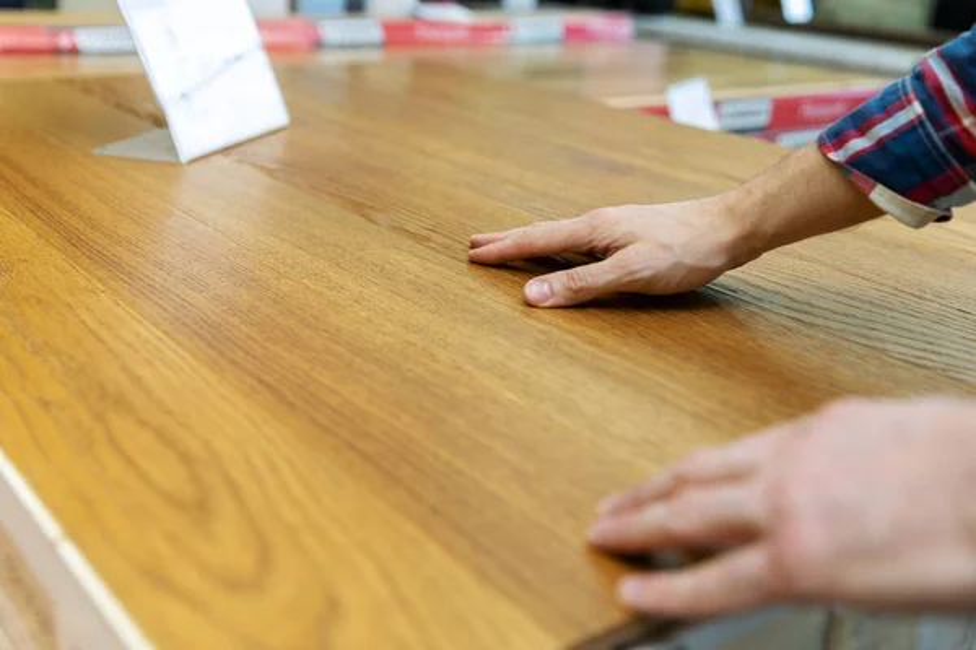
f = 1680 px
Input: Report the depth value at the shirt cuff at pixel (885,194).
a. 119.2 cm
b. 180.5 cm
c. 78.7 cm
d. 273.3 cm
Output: a. 119.2 cm
